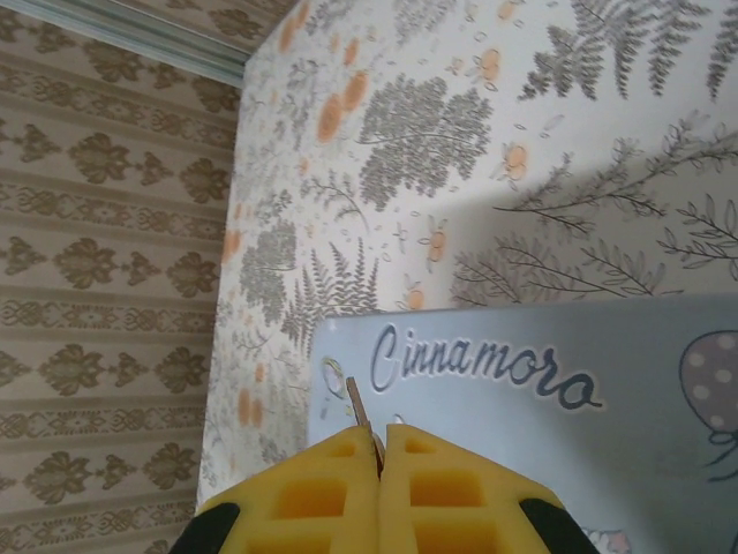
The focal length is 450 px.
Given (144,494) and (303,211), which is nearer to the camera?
(303,211)

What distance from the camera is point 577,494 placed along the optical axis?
0.092 metres

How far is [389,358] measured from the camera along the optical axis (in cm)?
15.0

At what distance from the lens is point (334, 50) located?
0.385 metres

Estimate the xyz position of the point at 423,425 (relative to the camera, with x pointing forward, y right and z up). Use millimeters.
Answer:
(133, 15, -44)

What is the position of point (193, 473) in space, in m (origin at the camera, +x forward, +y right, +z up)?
(0.677, -0.272, -0.298)

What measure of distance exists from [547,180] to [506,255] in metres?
0.038

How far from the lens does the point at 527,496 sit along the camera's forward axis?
63 millimetres

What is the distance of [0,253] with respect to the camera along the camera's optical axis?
0.548 metres

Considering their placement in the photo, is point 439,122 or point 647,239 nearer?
point 647,239

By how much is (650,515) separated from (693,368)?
2.8 cm

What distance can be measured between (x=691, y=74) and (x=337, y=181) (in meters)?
0.246

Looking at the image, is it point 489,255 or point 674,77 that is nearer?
point 674,77

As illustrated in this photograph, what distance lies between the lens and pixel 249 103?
580 mm

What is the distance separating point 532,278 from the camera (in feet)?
0.645

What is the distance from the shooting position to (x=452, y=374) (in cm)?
12.5

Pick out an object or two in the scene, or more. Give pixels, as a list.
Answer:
- thin key [359, 410]

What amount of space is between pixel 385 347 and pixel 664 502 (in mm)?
89
